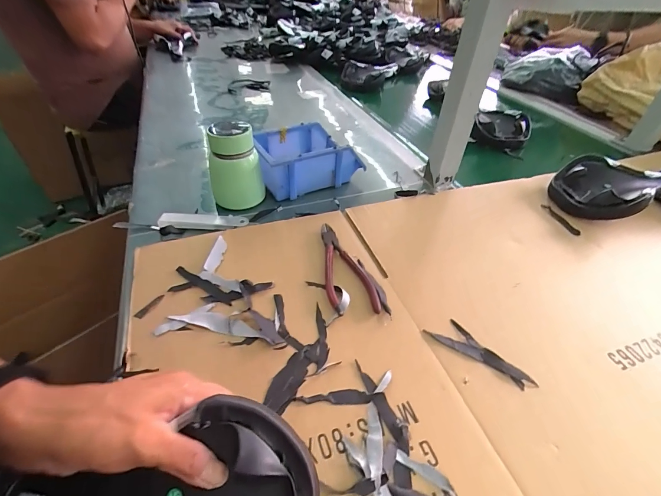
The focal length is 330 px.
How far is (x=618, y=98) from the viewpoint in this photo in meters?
0.877

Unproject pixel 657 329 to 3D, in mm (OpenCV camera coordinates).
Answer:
(375, 93, 383)

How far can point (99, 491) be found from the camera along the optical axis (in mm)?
229

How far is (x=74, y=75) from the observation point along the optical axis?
3.729ft

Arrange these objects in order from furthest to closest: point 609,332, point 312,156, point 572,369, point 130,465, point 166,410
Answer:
1. point 312,156
2. point 609,332
3. point 572,369
4. point 166,410
5. point 130,465

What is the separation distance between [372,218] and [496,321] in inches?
8.98

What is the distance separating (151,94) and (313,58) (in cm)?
52.5

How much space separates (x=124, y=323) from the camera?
42.0 centimetres

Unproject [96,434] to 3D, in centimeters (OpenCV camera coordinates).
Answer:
(-13.5, 10.8, 19.2)

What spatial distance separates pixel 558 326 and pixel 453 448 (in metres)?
0.202

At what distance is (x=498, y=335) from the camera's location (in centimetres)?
36.8

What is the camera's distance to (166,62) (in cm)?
117.6

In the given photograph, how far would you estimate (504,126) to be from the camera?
0.786 m

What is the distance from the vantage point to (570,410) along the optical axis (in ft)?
1.018

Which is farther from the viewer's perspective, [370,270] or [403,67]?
[403,67]

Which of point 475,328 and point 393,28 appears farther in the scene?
point 393,28

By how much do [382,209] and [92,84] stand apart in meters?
1.245

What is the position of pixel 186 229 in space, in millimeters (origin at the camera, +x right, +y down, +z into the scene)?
(-211, -26, 488)

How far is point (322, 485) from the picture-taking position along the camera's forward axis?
10.14 inches

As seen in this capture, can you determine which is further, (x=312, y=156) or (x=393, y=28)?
(x=393, y=28)

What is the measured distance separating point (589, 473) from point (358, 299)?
0.250 metres

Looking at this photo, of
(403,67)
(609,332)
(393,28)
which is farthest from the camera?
(393,28)

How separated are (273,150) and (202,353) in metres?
0.403
